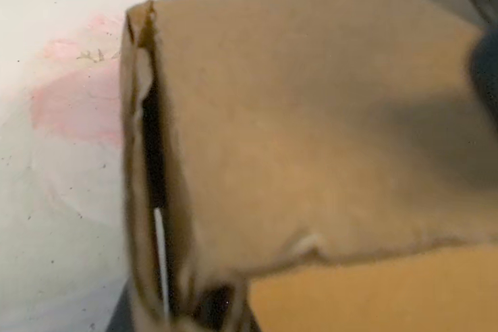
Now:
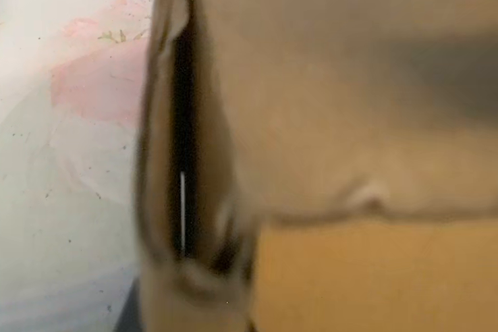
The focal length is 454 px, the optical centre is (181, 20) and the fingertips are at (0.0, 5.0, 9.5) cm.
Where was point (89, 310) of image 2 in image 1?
[73, 329]
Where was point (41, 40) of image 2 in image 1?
[20, 62]
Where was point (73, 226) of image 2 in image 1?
[56, 247]
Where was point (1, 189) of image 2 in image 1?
out of view
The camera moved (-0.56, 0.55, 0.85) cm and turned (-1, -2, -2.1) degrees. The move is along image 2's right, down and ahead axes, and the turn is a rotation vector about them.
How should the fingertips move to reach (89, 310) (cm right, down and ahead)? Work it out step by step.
Same point in image 1: (73, 329)
Lens distortion: small, but non-square pixels can throw off triangulation
Depth by eye ≈ 18.4 cm
Right of the camera ≈ -3.7 cm
Down from the camera ≈ 10.9 cm
From the fingertips = (right, down, depth) − fingertips = (-3.7, 10.9, 18.4) − (0.0, 5.0, 9.5) = (-3.7, 5.9, 8.9) cm
Between the fingers? no
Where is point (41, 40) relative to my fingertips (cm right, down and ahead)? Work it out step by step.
Same point in image 1: (20, 62)
Lens distortion: small
Without the rotation = (20, 62) rotated by (1, 2, 2.1) degrees = (37, 48)
Shift in y = 48 − 40 = 8 px, too small to triangulate
Depth by eye ≈ 30.5 cm
Right of the camera = (x − centre x) × depth / focal length = (41 − 181) × 30.5 / 454 = -9.4 cm
Down from the camera = (y − centre y) × depth / focal length = (40 − 20) × 30.5 / 454 = 1.3 cm
From the fingertips = (right, down, depth) − fingertips = (-9.4, 1.3, 30.5) − (0.0, 5.0, 9.5) = (-9.4, -3.7, 21.0) cm
Between the fingers? no
